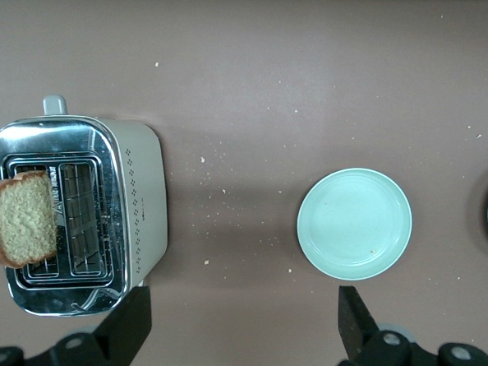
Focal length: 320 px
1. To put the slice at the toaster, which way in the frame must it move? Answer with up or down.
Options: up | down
up
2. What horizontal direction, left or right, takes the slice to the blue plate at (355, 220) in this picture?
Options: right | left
right
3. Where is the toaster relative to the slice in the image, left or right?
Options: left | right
right
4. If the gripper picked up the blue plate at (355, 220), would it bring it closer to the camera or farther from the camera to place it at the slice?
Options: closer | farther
closer
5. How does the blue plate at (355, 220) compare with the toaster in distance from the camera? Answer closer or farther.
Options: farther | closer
farther
